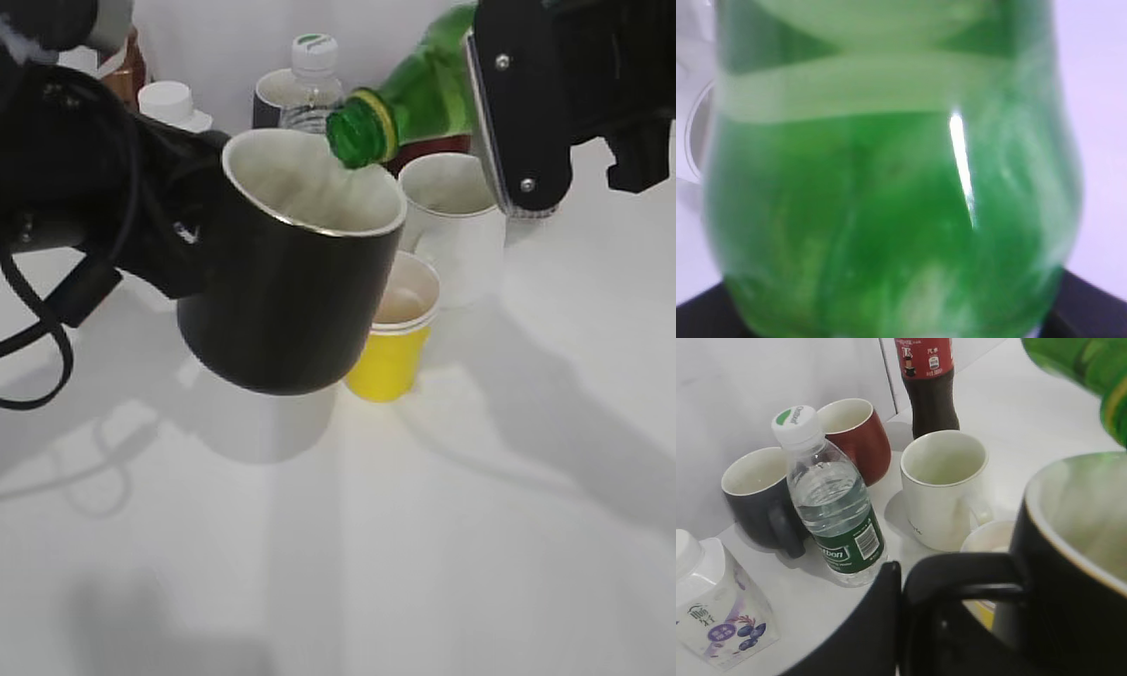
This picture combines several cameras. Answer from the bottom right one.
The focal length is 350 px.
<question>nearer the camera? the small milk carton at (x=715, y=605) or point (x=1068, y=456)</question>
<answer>small milk carton at (x=715, y=605)</answer>
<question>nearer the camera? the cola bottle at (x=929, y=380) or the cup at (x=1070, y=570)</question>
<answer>cup</answer>
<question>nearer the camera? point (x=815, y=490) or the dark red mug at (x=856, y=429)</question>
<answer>point (x=815, y=490)</answer>
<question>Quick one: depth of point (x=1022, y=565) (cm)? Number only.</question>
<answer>8.6</answer>
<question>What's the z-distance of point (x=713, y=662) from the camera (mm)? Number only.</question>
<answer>283</answer>
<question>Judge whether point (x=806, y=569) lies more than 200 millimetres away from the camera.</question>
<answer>yes</answer>
